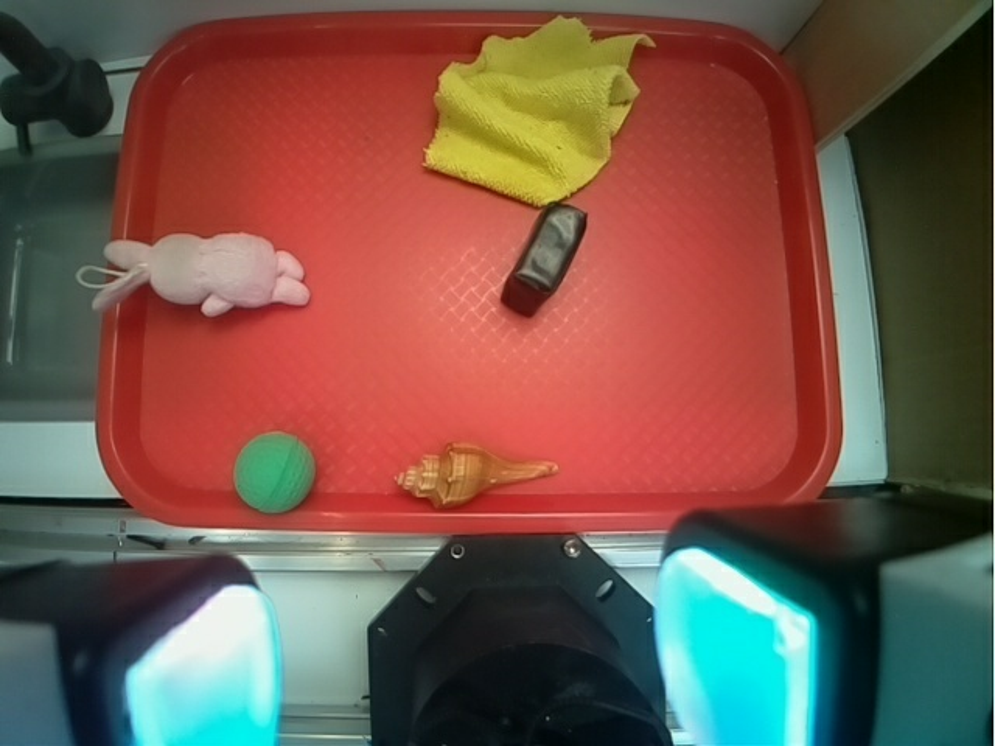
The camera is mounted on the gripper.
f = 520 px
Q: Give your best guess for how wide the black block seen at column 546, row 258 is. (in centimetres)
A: around 2.4cm
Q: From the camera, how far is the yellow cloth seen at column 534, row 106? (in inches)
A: around 11.3in
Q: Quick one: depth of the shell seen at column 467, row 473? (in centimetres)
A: around 25.5cm
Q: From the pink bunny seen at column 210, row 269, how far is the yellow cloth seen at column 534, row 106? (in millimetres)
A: around 197mm
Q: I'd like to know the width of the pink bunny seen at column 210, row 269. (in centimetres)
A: around 3.9cm
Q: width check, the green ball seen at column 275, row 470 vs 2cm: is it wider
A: yep
